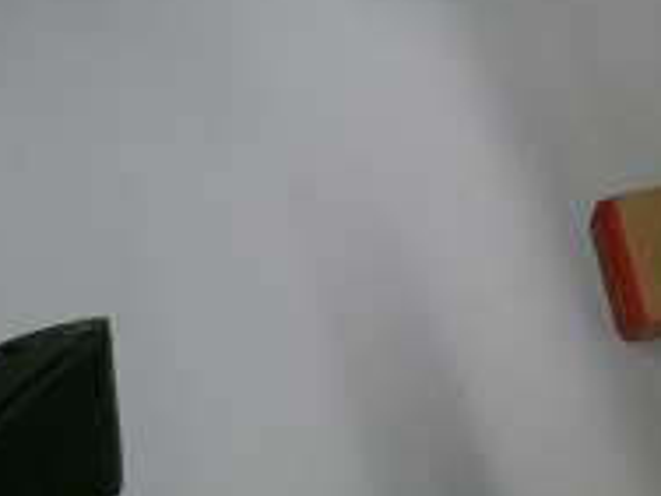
Looking at this photo, what's the depth of the spot at column 627, row 374?
=> 18.7 cm
is the spot at column 240, row 427 more distant from the lens than the spot at column 191, row 198
Answer yes or no.
=> no
Between the spot at column 423, row 272 and the spot at column 244, row 29, what's closest to the camera?
=> the spot at column 423, row 272
What's the depth of the spot at column 504, row 367 in this frame?
=> 19.2 cm
the depth at the spot at column 29, row 328?
=> 21.6 cm
